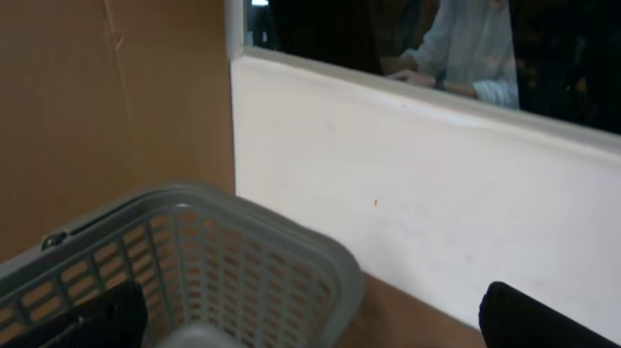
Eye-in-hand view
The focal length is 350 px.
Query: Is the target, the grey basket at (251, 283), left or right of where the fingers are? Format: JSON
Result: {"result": "left"}
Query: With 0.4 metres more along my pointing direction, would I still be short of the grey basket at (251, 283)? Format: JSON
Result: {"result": false}
